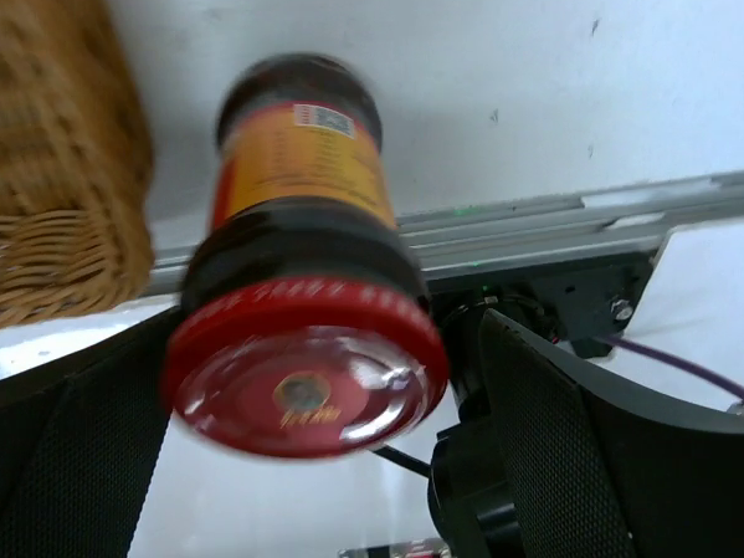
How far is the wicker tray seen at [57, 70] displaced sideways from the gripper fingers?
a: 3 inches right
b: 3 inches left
b: 3 inches left
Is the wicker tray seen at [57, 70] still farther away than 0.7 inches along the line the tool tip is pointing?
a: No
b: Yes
b: Yes
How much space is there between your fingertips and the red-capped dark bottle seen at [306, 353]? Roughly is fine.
2 inches.
